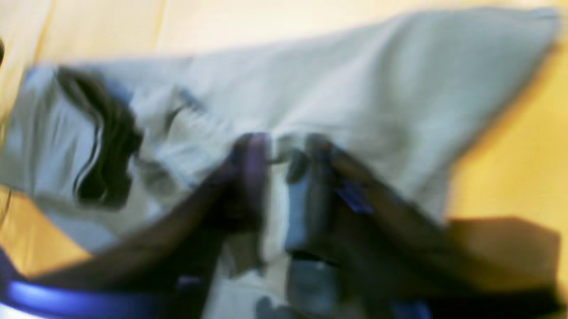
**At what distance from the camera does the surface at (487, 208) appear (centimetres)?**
10.3 centimetres

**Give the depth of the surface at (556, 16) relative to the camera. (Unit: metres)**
0.100 metres

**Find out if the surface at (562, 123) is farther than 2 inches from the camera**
Yes

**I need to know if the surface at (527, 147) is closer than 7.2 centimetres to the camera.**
No

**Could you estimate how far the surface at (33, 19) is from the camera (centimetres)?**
31.7 centimetres

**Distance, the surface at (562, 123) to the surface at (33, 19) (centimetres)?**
53.1 centimetres

